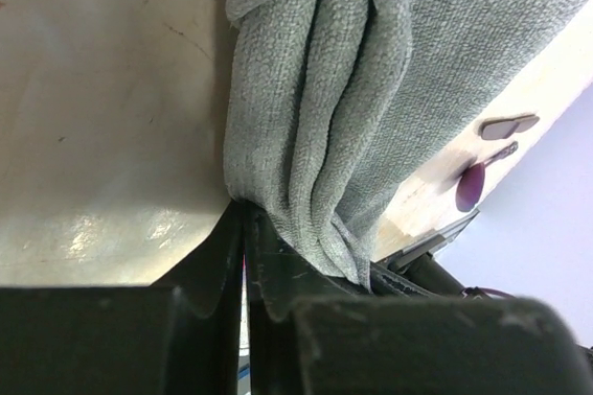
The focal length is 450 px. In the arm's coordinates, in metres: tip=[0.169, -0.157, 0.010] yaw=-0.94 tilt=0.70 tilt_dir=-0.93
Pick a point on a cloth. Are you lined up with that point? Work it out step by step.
Cloth: pixel (401, 0)
Going straight down, the gripper lands at: (239, 205)
Offset right in the picture ≈ 0.019 m
Offset up in the picture ≈ 0.080 m
Picture right, in the arm's axes = (cos(yaw), sin(yaw)) = (cos(-0.94), sin(-0.94)) = (0.590, -0.808)
Picture up, in the arm's axes = (-sin(yaw), cos(yaw)) = (0.808, 0.590)
Move = offset right × picture right + offset up × picture up = 0.019 × (0.590, -0.808) + 0.080 × (0.808, 0.590) = (0.076, 0.032) m
Target = tip + move = (0.169, -0.157) + (0.076, 0.032) = (0.245, -0.125) m
Length of the move = √(0.076² + 0.032²) = 0.082 m
Lined up (within 0.02 m)? 0.082 ≥ 0.02, so no
